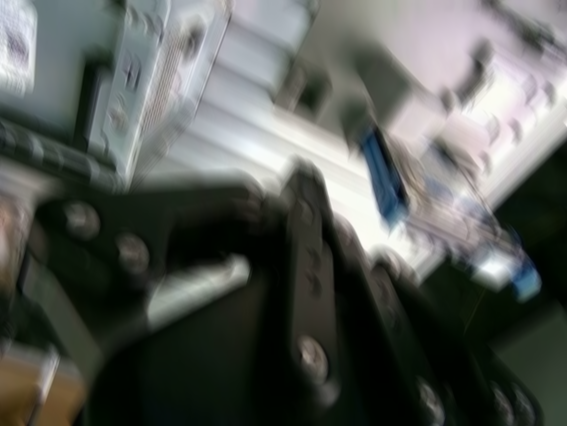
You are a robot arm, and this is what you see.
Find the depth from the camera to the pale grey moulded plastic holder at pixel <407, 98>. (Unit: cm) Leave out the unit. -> 18.9
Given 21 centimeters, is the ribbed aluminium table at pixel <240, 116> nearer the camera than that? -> no
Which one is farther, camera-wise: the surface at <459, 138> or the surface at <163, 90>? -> surface at <459, 138>
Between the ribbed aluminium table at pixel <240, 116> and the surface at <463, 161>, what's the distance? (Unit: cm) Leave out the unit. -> 22.1
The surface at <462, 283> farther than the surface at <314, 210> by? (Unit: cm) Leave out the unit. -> 138.0
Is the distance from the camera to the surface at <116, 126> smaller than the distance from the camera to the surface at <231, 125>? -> yes
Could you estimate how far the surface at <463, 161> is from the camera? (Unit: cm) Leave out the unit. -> 33.3
